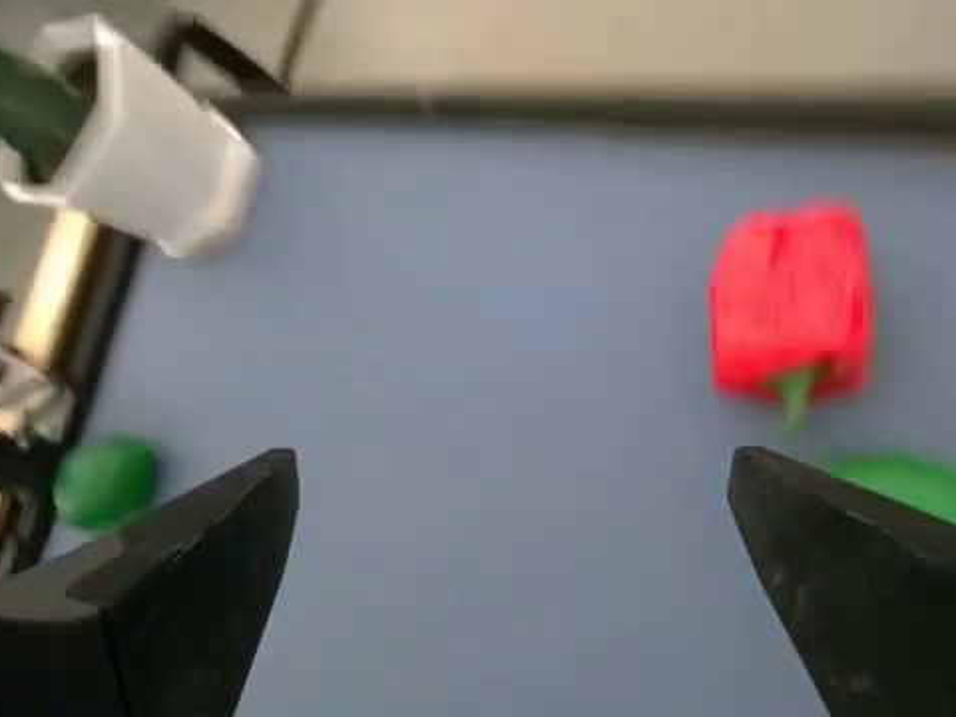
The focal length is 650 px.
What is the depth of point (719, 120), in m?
0.343
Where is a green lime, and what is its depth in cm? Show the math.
Pixel: (104, 484)
Edges: (56, 482), (156, 482)
Size in the image = 156 − 56 = 100 px
Physical size ≈ 7.6 cm
Depth = focal length × physical size ÷ size in the image = 650 × 7.6 ÷ 100 = 49.4 cm
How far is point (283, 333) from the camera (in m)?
0.497
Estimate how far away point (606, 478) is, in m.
0.343
